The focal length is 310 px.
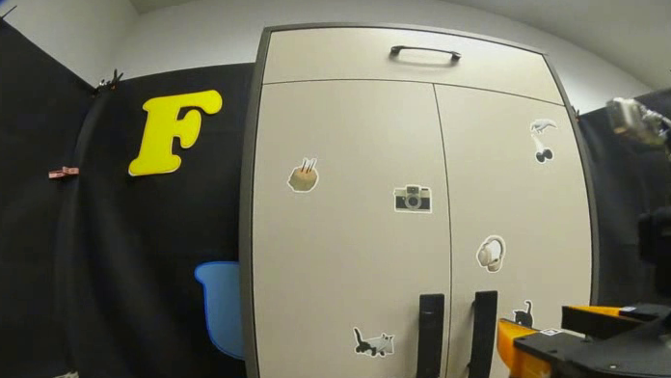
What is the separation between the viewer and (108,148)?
77.7 centimetres

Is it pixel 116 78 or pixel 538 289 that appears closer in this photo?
pixel 538 289

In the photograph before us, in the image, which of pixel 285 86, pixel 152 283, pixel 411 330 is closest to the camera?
pixel 411 330

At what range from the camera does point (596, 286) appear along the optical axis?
0.36 metres

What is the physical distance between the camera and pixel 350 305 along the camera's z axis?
365 millimetres

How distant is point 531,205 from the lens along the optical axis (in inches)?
15.63

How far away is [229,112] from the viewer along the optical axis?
888 millimetres

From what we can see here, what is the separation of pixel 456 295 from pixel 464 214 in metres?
0.12

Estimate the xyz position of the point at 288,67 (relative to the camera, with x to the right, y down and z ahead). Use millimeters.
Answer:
(-74, -226, 463)

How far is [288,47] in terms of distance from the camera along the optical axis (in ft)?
1.56

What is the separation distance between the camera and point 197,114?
0.87 m

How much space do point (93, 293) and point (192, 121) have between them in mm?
646

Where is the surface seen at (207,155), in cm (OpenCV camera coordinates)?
(-36.2, -12.2, 84.4)

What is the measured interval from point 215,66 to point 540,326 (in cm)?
115.6

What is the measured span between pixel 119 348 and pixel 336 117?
2.988 feet

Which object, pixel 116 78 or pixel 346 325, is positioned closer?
pixel 346 325

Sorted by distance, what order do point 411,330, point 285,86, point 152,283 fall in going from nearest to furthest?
point 411,330
point 285,86
point 152,283

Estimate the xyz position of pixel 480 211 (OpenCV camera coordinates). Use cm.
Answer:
(19.8, 2.8, 39.6)

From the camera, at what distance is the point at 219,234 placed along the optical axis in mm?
794

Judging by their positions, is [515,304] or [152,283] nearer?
[515,304]

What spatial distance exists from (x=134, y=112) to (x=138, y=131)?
0.297 feet

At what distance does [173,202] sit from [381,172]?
64.0 centimetres

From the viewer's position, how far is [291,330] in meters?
0.35
